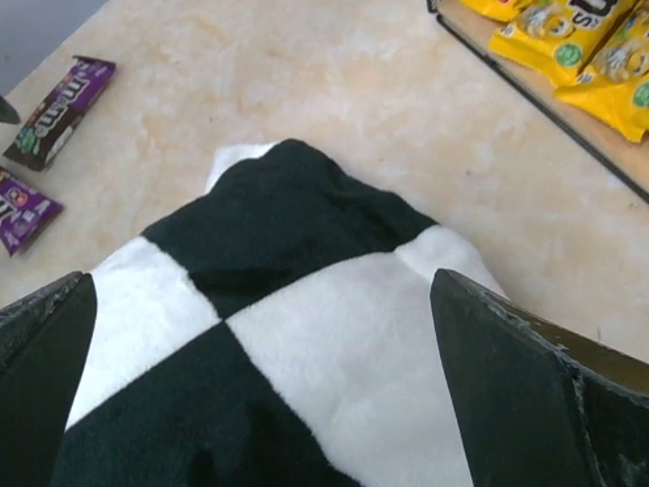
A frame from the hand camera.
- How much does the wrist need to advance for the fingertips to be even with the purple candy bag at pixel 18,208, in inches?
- 9.6 inches
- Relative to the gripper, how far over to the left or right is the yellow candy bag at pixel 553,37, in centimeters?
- right by 18.7 centimeters
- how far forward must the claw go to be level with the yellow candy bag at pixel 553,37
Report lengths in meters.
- 0.245 meters
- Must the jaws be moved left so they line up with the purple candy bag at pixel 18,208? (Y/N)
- Y
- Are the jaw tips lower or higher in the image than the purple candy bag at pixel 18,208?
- lower
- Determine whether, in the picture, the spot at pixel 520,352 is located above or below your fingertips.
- below
